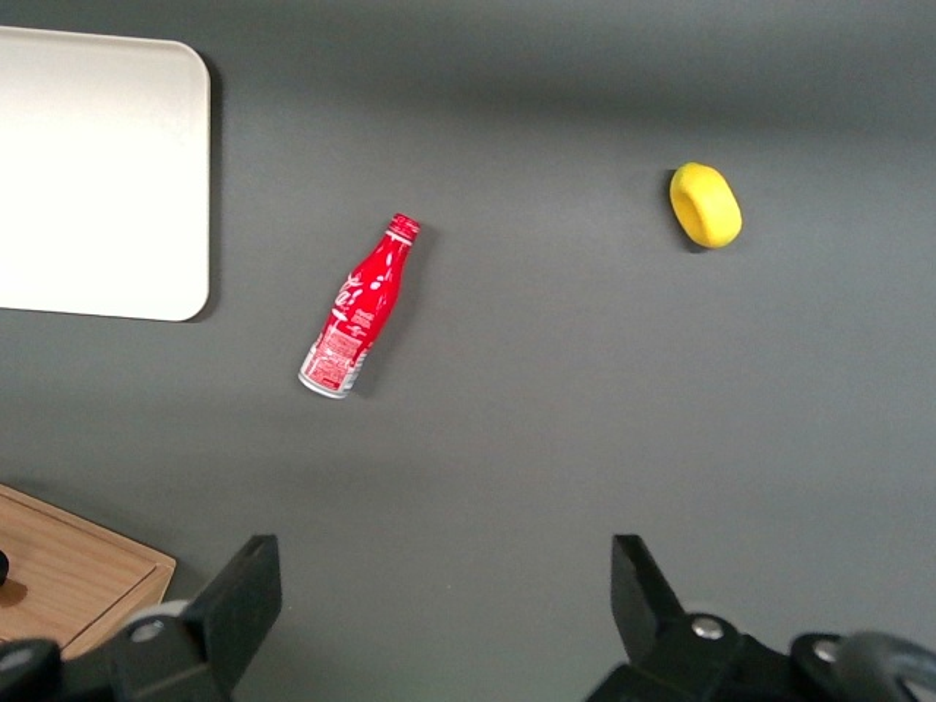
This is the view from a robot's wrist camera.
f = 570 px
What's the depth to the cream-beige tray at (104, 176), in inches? Estimated at 21.8in.
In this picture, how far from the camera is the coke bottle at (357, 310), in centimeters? The depth is 52.8cm.
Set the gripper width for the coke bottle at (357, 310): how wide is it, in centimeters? The coke bottle at (357, 310): about 5.3cm.
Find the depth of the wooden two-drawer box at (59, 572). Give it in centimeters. Roughly 52.0cm.
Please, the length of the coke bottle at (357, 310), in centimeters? About 19.0cm, I think.
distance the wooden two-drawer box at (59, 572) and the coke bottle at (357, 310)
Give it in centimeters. It comes to 37.0cm.
